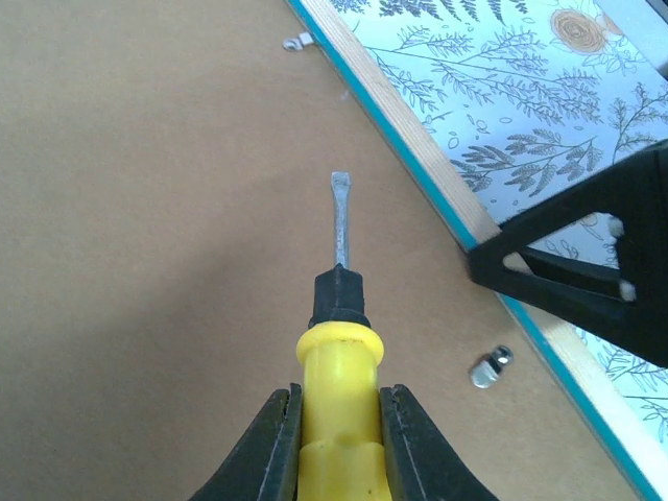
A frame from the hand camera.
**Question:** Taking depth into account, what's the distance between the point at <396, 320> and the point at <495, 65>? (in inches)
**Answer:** about 7.0in

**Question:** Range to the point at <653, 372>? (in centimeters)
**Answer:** about 21.0cm

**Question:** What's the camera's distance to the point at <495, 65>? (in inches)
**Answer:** about 10.5in

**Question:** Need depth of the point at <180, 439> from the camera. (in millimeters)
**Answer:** about 151mm

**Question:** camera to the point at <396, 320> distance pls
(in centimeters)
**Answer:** about 18.3cm

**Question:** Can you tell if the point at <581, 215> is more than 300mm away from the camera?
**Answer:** no

